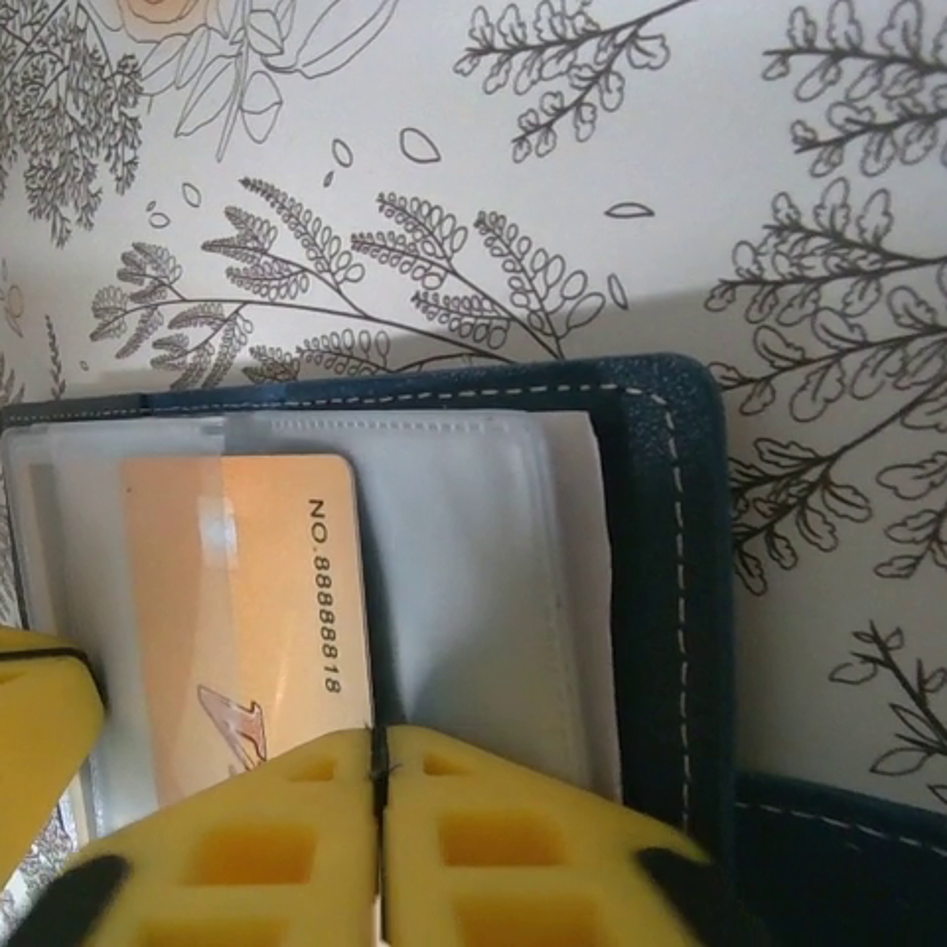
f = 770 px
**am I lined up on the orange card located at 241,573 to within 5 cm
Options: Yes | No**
Yes

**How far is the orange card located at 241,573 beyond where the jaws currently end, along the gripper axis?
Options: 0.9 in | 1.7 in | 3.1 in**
0.9 in

